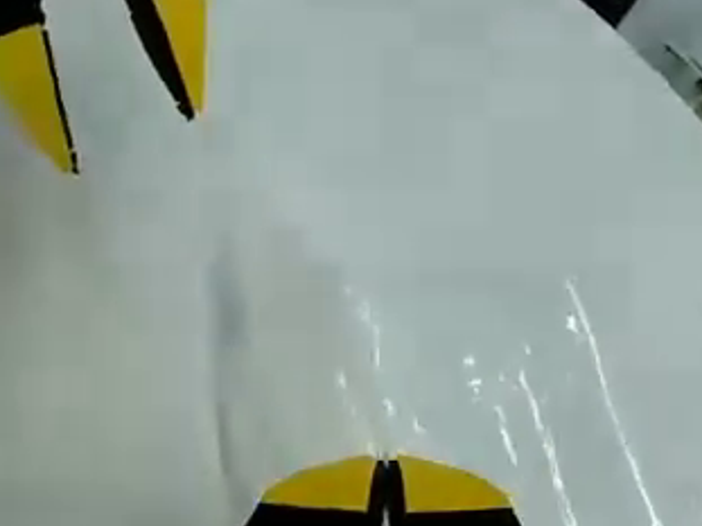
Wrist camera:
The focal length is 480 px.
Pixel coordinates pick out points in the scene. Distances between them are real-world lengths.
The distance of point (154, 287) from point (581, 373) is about 216 mm.
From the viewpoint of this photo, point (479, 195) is 294 mm away.
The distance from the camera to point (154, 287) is 175 mm.
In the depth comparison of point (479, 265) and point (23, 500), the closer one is point (23, 500).
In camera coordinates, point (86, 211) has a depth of 181 mm.
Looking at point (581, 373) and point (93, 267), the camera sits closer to point (93, 267).
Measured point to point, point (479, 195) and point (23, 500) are 287 mm apart.
